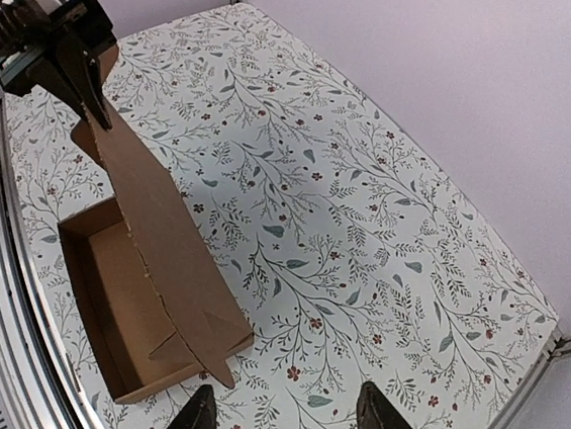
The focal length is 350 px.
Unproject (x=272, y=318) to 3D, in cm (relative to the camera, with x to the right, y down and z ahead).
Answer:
(-1.7, 13.9, 44.8)

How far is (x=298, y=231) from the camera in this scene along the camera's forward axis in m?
0.52

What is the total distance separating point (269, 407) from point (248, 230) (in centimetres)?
25.3

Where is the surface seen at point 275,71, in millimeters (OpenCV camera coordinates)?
(-21, -311, 706)

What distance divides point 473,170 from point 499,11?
283 millimetres

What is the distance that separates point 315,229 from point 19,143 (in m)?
0.61

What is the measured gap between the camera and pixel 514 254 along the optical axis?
21.40 inches

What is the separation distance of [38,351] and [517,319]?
0.76 meters

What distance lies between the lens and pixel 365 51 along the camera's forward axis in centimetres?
63.6

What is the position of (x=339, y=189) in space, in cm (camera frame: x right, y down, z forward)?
(8.8, -4.1, 56.5)

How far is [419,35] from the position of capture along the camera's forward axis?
1.677 feet

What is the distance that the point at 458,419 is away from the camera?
1.297 ft

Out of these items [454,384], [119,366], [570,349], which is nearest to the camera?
[119,366]

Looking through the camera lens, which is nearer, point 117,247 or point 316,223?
point 117,247

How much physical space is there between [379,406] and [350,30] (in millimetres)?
716

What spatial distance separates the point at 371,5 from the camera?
1.832 feet

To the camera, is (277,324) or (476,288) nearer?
(277,324)

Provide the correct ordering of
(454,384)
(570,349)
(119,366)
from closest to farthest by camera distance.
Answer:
(119,366) < (454,384) < (570,349)

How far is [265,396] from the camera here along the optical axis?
15.57 inches

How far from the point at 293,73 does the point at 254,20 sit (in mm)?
251

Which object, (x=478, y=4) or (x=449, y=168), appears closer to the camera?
(x=478, y=4)

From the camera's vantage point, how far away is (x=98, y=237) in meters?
0.46

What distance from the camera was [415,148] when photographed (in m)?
0.64
